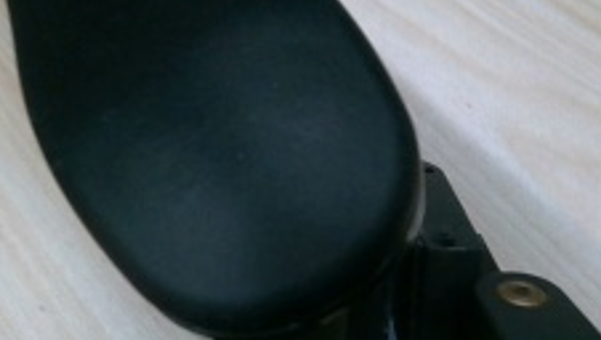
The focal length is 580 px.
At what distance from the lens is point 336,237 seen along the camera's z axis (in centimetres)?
7.0

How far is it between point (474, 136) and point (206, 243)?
134 mm

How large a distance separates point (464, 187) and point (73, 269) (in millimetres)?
128

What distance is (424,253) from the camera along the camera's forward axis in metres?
0.077

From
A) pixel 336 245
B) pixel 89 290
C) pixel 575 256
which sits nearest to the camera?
pixel 336 245

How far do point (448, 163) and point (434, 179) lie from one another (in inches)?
3.46

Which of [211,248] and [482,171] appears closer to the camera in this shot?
[211,248]

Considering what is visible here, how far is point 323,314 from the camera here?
68 millimetres

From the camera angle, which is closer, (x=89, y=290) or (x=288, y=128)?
(x=288, y=128)

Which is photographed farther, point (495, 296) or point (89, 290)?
point (89, 290)

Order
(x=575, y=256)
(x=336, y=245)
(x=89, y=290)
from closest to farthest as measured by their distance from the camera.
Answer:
(x=336, y=245) < (x=575, y=256) < (x=89, y=290)

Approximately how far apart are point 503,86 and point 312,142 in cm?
13.4

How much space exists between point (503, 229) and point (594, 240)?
0.026 m

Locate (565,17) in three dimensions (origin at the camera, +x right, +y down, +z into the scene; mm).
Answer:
(92, -53, 195)

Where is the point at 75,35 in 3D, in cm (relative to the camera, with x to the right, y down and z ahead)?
(-3.5, -2.1, 9.3)

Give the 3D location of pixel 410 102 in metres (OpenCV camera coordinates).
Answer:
(0.037, -0.023, 0.193)

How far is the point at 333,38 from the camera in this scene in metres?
0.084

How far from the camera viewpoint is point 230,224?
0.236ft

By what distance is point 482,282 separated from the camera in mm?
75

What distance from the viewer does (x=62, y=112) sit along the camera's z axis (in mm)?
85

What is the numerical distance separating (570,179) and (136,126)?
0.466 feet

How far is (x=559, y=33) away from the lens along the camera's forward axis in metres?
0.193

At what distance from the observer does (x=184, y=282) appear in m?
0.070
